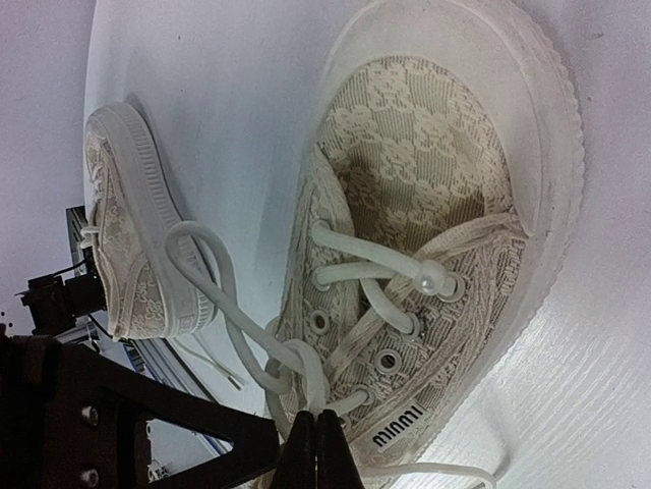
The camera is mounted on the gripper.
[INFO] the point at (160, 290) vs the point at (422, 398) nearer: the point at (422, 398)
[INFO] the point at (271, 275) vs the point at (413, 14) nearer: the point at (413, 14)
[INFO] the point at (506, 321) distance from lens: 9.1 centimetres
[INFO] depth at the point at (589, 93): 8.8 centimetres
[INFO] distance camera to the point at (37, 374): 7.9 centimetres
